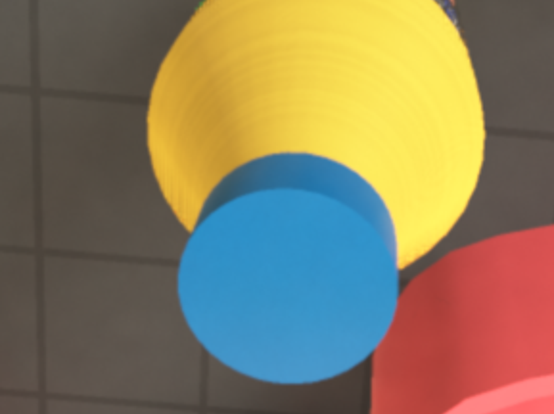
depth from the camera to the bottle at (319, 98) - 168 millimeters
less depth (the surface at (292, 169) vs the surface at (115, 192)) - The surface at (292, 169)
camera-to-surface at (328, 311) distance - 150 millimeters
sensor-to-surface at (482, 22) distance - 318 millimeters
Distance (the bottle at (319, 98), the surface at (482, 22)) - 164 millimeters
